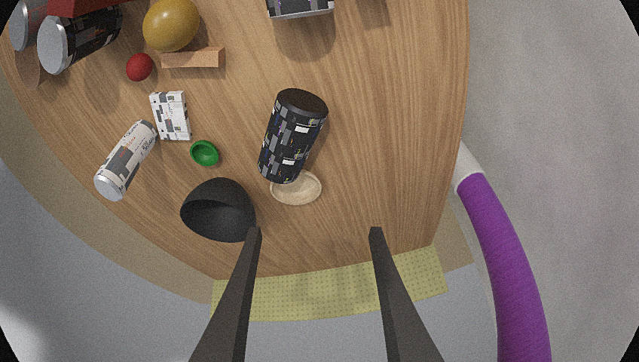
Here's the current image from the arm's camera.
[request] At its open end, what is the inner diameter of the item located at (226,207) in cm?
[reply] 14.3 centimeters
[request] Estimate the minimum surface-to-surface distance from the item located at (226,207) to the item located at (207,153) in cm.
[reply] 2.8 centimeters
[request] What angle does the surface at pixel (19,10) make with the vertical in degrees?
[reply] 88°
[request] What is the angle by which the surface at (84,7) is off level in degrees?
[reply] 90°
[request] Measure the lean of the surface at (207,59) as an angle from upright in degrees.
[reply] 90°
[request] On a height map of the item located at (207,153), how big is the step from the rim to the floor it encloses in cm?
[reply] 1.4 centimeters
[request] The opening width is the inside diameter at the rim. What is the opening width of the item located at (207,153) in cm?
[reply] 4.3 centimeters
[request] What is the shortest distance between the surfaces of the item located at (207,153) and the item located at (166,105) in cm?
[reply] 0.8 centimeters
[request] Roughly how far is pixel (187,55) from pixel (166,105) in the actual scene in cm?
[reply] 9.4 centimeters
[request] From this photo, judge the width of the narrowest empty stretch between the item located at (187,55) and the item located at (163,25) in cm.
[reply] 0.6 centimeters
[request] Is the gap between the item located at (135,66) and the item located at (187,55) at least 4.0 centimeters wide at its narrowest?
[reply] no
